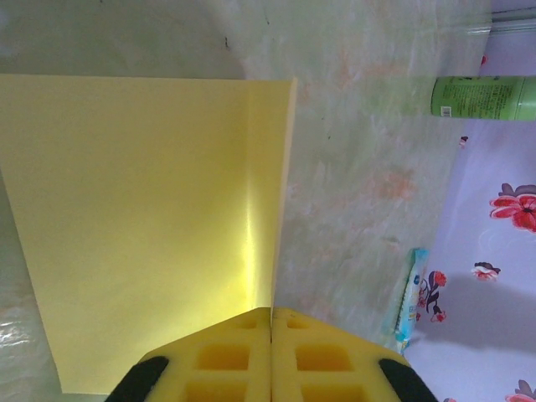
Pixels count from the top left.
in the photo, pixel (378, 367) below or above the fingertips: below
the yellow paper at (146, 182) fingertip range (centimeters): 6
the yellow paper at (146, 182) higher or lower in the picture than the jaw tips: higher
